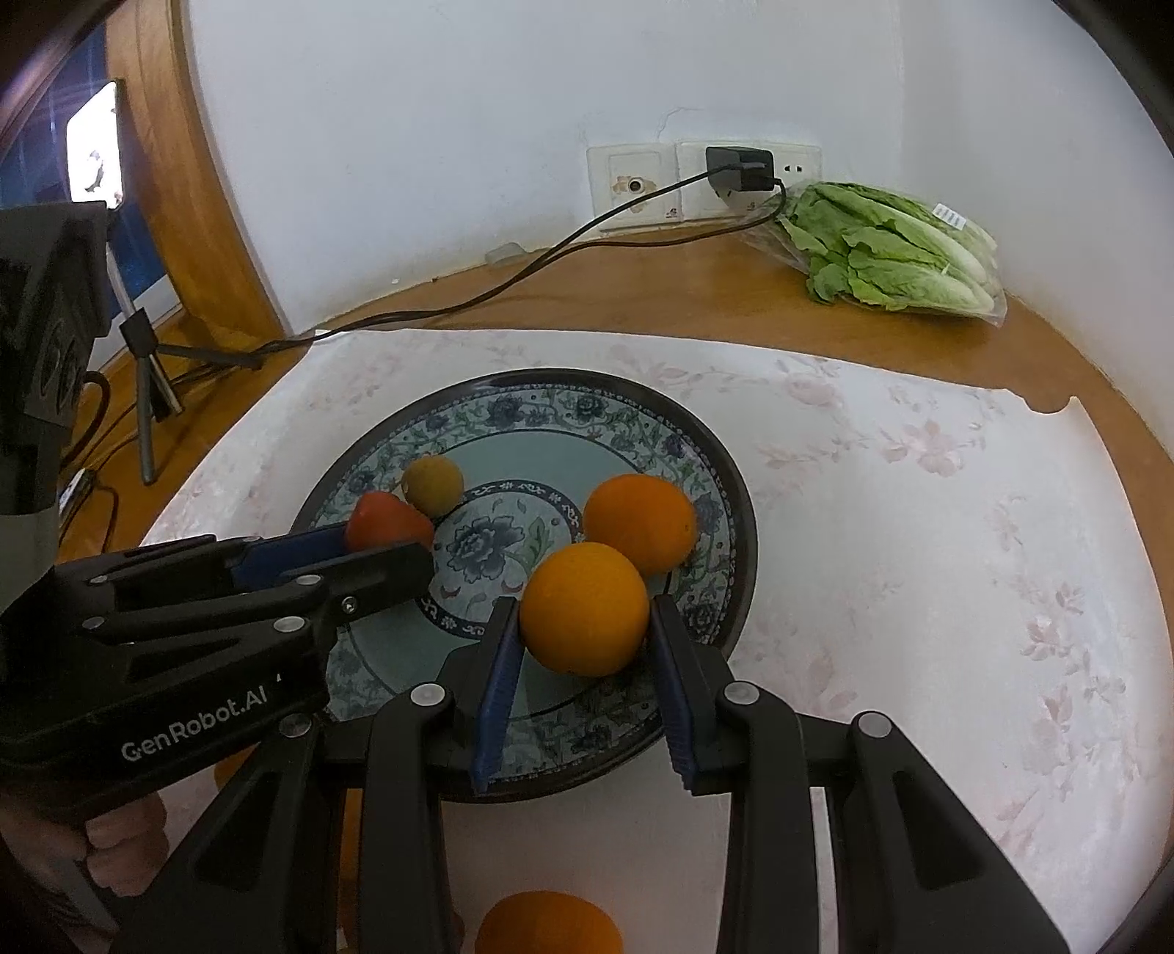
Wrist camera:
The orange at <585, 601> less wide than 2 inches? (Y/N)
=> Y
